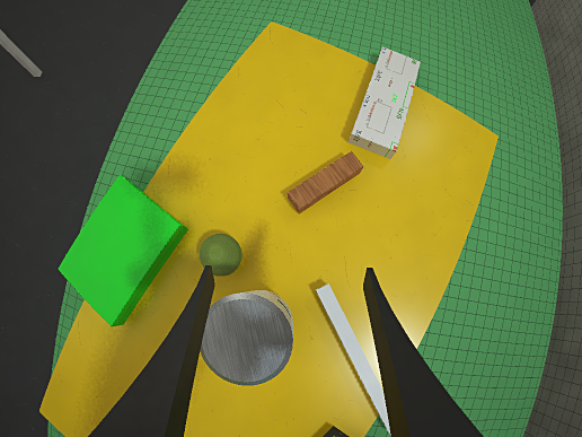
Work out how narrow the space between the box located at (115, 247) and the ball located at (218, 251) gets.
3.0 centimeters
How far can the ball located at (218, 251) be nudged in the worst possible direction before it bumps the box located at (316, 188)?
6.9 centimeters
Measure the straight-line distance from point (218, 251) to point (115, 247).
12.0 centimeters
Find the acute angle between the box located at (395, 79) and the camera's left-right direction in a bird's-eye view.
68°
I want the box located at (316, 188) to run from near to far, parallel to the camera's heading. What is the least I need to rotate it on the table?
57°
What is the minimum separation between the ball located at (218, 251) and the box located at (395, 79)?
16.7 centimeters
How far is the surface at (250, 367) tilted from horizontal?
0°
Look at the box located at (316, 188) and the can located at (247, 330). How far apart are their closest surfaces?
8.7 centimeters
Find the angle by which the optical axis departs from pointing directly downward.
12°
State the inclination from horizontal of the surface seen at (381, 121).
0°
